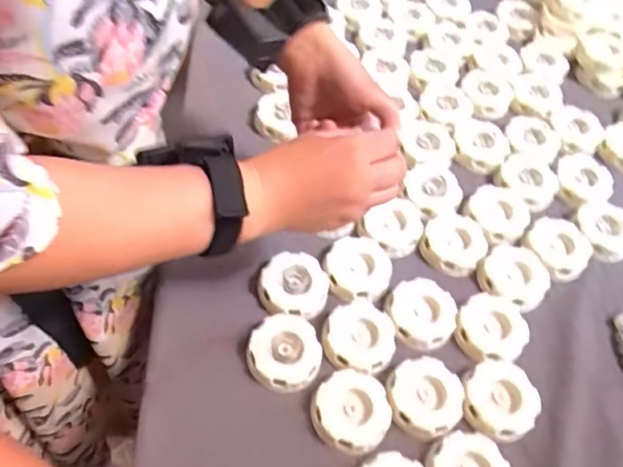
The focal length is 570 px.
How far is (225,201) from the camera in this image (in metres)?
0.341

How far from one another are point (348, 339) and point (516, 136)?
336 millimetres

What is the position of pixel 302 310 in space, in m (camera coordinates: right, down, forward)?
(-0.009, 0.069, 0.510)

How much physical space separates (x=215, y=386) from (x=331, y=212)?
0.192 meters

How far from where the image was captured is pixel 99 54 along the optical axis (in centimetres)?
25.3

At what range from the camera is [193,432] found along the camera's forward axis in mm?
442

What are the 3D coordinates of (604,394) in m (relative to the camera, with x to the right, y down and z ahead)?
(0.253, 0.140, 0.512)

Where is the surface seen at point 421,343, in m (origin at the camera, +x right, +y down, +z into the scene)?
(0.098, 0.098, 0.514)

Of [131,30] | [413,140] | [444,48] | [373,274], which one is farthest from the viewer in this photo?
[444,48]

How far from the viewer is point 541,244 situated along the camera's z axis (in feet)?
1.930

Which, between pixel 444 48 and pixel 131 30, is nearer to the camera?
pixel 131 30

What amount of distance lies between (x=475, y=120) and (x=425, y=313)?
267 mm

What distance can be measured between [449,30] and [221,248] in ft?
1.792

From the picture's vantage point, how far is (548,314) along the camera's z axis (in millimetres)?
549

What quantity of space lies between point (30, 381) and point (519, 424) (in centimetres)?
41.2

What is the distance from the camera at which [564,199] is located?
63.1 centimetres

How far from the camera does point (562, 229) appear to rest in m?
0.595

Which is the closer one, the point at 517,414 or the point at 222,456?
the point at 222,456

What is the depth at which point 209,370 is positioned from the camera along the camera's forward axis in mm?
482

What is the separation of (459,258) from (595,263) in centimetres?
14.8

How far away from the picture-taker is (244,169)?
0.372 metres

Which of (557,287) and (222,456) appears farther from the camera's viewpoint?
(557,287)

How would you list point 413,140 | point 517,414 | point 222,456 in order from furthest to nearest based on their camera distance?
point 413,140 > point 517,414 > point 222,456
